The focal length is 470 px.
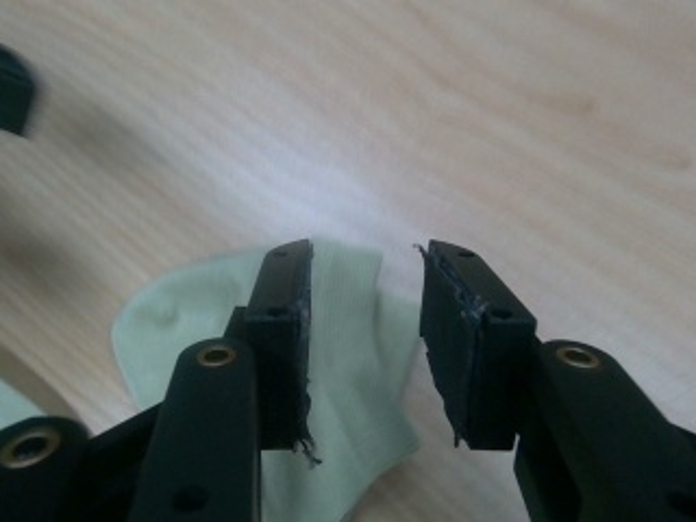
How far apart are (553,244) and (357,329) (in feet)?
0.269

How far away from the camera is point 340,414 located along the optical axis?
5.04 inches

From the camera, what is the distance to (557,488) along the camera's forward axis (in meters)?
0.064

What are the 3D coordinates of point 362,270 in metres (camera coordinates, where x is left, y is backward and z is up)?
(-0.004, -0.161, -0.003)

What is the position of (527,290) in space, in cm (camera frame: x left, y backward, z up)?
(-6.2, -16.7, -1.0)

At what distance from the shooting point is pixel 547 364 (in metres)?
0.069

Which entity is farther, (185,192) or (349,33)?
(349,33)

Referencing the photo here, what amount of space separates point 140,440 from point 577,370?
60mm

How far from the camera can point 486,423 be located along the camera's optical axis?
0.250 ft

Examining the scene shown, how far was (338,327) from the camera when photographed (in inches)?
5.71

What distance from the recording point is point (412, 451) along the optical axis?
139mm

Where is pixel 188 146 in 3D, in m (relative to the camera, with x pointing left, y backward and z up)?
(0.063, -0.183, 0.045)

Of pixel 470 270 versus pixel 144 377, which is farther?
pixel 144 377

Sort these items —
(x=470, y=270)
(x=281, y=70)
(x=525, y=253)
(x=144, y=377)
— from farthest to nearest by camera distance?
(x=281, y=70)
(x=525, y=253)
(x=144, y=377)
(x=470, y=270)

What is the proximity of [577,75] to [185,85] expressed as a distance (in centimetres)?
16.8

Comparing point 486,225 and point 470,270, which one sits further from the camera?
point 486,225

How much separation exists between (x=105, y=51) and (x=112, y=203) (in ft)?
0.260

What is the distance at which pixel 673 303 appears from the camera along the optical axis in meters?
0.169

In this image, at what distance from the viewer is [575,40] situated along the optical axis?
8.58 inches

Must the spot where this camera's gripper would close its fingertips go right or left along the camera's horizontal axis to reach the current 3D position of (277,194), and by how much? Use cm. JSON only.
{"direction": "left", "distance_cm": 2.9}

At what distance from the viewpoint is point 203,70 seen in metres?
0.199

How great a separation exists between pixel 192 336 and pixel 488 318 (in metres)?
0.107

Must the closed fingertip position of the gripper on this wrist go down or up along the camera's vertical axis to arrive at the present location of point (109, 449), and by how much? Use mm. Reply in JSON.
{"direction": "down", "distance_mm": 17}

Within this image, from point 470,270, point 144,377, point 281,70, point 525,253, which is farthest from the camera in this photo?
point 281,70

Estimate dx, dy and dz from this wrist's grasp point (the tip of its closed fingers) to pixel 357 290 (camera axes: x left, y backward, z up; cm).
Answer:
(-0.1, -4.1, -0.3)

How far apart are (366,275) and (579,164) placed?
9.9 centimetres

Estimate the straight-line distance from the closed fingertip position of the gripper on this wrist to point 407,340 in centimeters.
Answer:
4.8
